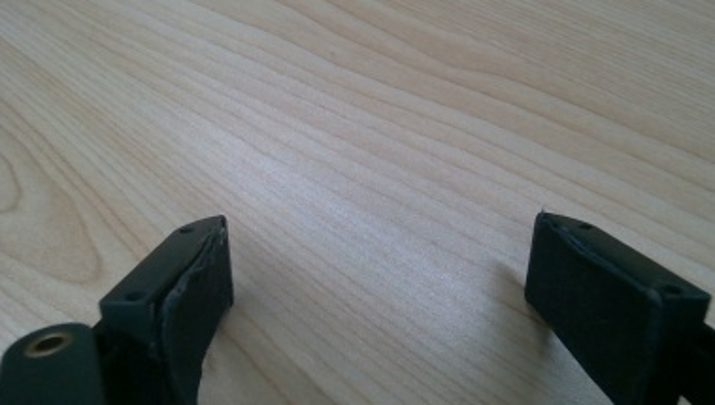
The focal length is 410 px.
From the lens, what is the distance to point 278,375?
0.095 m

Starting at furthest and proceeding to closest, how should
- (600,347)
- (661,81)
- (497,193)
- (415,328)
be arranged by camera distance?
1. (661,81)
2. (497,193)
3. (415,328)
4. (600,347)

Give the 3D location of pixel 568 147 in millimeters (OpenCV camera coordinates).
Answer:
(66, -17, 131)

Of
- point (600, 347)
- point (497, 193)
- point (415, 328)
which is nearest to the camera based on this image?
point (600, 347)

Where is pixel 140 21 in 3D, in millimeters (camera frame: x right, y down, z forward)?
(-84, -70, 157)

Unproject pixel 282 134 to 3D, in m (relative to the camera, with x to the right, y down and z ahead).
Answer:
(-0.024, -0.022, 0.130)

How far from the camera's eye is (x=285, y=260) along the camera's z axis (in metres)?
0.109

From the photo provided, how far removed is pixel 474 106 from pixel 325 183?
5.8cm

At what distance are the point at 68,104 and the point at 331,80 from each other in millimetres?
89

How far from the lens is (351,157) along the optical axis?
4.98 inches

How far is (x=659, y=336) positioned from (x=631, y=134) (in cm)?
9.6

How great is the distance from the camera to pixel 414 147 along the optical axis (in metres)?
0.129

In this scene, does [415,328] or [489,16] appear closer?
[415,328]

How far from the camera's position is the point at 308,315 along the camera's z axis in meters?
0.102

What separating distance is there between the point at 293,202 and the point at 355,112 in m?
0.039

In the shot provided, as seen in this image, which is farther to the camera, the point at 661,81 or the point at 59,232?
the point at 661,81

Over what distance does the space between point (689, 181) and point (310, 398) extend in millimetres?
128

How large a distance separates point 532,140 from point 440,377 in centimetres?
7.9

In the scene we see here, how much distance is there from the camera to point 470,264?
11.1cm

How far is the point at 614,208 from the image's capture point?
121mm

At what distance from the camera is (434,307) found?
0.344ft

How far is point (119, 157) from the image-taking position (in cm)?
12.4

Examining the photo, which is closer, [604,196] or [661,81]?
[604,196]
